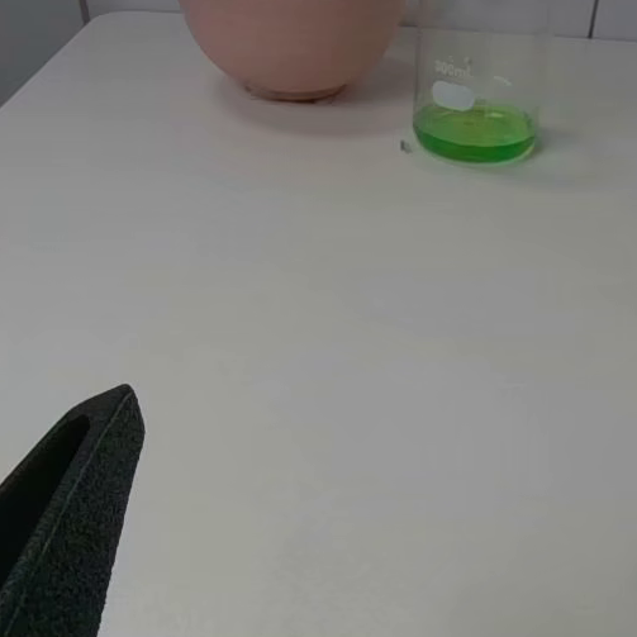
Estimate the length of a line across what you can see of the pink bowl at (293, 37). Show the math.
Real size ≈ 11.9 cm
Edges: (196, 43), (390, 43)
Size in the image = 390 - 196 = 194 px
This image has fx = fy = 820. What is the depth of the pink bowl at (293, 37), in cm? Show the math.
Depth = focal length · real size / size in the image = 820 · 11.9 / 194 = 50.3 cm
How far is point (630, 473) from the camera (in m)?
0.298
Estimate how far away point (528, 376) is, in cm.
33.6
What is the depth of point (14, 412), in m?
0.308
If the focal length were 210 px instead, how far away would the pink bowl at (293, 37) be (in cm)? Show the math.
Depth = focal length · real size / size in the image = 210 · 11.9 / 194 = 12.9 cm
